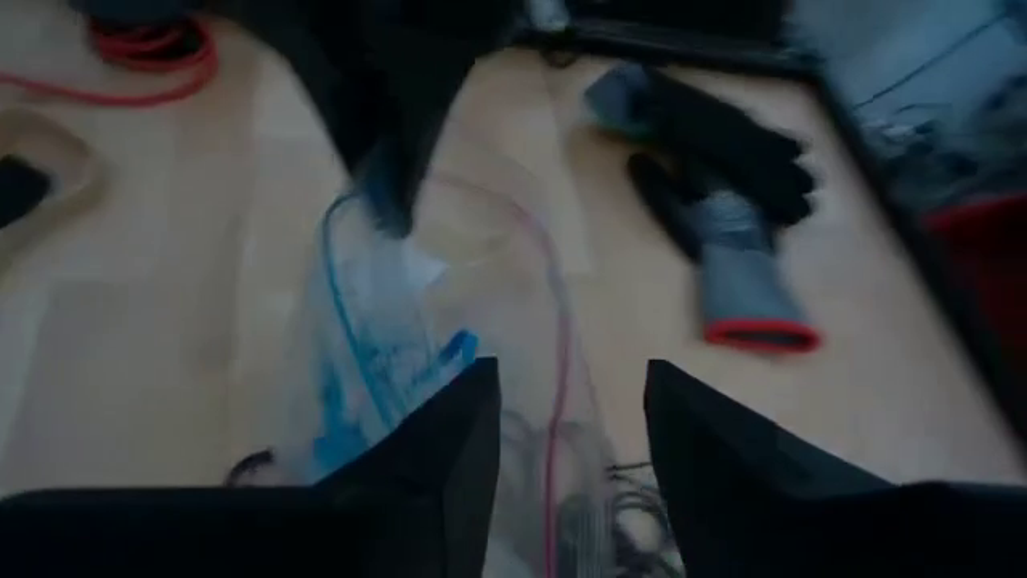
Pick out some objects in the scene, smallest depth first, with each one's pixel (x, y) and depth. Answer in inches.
black cable: [249, 466], 9.6 in
beige tape roll: [73, 167], 11.1 in
red cable: [133, 50], 13.1 in
gray black work glove: [746, 304], 13.6 in
red cable: [538, 232], 14.2 in
gray black work glove: [684, 122], 15.7 in
black cable: [557, 50], 18.2 in

